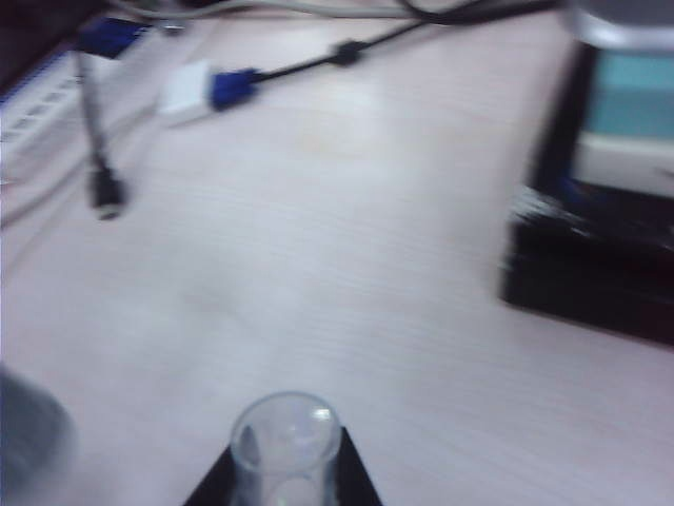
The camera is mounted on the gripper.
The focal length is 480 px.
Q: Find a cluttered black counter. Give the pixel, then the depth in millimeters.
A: No cluttered black counter visible
Q: camera-to-table at (x=317, y=264) minus camera-to-spot at pixel (x=415, y=445)?
A: 68 mm
Q: Depth-wise, which is further back, the spot at pixel (x=469, y=302) or the spot at pixel (x=176, y=53)?
A: The spot at pixel (x=176, y=53)
Q: Next, the distance between the spot at pixel (x=617, y=430) and the spot at pixel (x=110, y=371).
A: 246 mm
